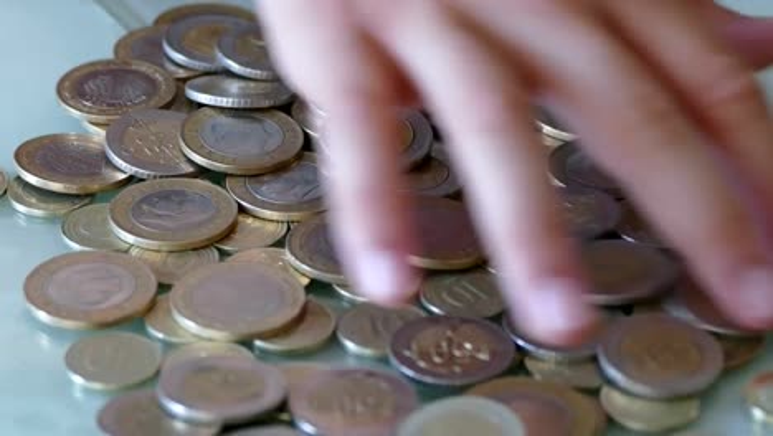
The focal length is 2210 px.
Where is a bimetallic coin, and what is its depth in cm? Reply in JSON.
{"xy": [90, 289], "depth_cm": 43.9}
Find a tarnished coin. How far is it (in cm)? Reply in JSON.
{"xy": [237, 301], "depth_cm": 43.5}
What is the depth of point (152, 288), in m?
0.44
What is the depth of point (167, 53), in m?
0.53
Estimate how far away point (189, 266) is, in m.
0.45
